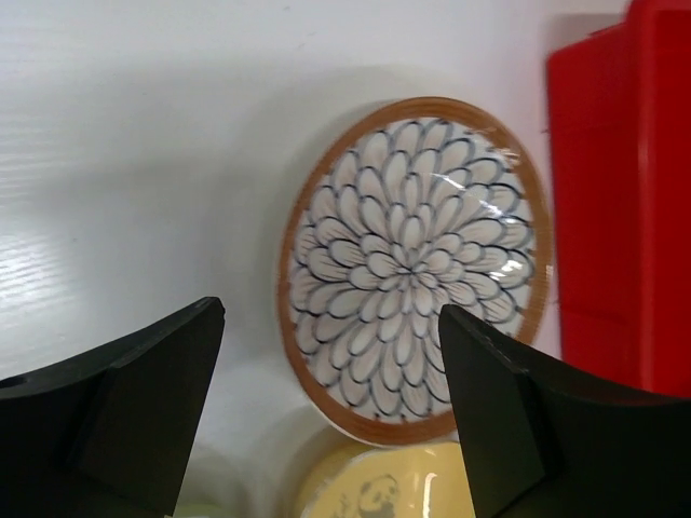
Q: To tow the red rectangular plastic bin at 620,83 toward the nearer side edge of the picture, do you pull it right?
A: yes
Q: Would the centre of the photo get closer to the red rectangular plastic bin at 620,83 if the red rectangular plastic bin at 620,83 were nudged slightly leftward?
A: yes
